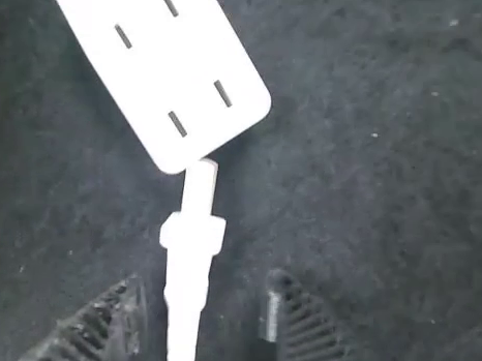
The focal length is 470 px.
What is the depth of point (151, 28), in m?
0.10
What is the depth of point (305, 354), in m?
0.10
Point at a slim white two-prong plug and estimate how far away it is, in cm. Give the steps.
Location: (191, 263)
Edges: (166, 352), (207, 159)
Span in the image = √((207 - 166)² + (352 - 159)²) = 197 px
True span ≈ 5.5 cm
Distance = focal length · true span / span in the image = 470 · 5.5 / 197 = 13.1 cm
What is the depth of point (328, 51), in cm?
12.2
